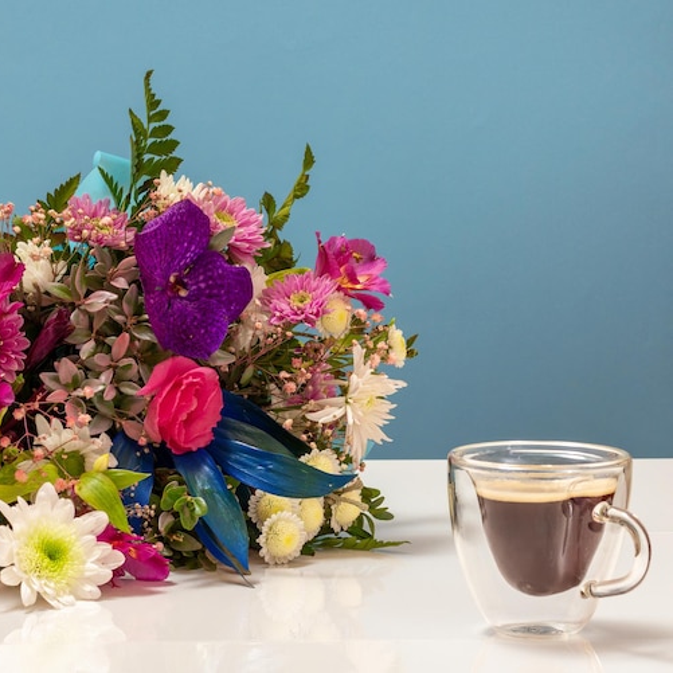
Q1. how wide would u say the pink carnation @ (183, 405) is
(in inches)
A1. 2.1

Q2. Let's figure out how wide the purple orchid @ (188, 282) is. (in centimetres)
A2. 5.6

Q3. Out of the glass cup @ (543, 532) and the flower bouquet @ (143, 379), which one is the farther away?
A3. flower bouquet

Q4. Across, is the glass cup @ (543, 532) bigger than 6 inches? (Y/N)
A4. N.

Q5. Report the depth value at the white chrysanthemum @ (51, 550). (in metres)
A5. 0.907

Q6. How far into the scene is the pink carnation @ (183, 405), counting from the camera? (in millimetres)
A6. 964

